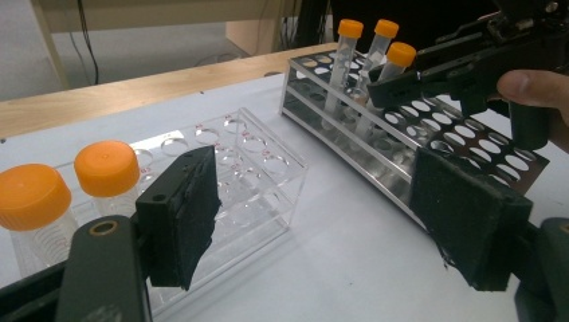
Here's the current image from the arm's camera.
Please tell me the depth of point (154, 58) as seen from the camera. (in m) 1.857 m
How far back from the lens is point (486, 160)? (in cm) 23.3 cm
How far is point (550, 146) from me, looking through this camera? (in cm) 42.3 cm
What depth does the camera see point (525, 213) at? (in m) 0.064 m
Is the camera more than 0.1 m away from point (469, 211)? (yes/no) No
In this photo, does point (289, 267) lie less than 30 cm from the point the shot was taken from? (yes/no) Yes
